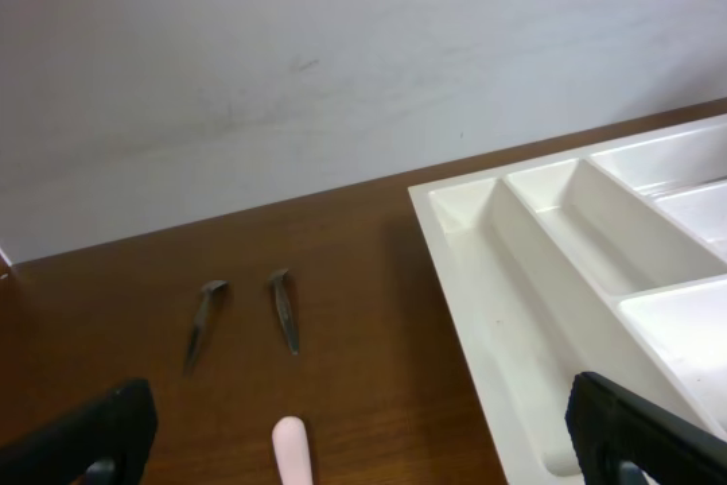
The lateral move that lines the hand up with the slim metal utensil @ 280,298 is 8.1cm to the left.
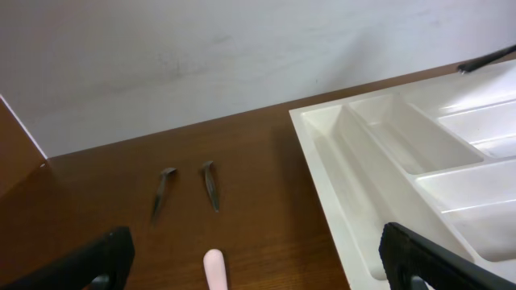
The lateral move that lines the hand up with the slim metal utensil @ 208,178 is 8.2cm to the left.
